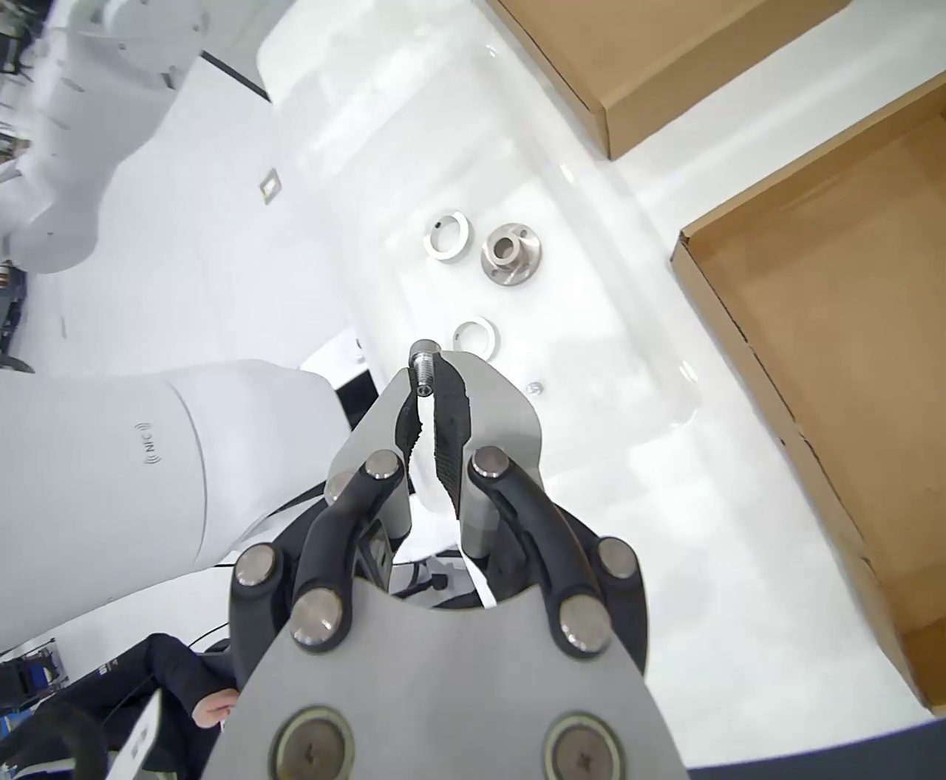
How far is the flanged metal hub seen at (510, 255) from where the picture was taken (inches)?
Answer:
12
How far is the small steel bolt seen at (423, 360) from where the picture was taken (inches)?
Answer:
5
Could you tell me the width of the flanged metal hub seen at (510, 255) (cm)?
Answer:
6
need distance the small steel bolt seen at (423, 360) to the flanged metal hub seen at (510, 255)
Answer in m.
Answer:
0.21
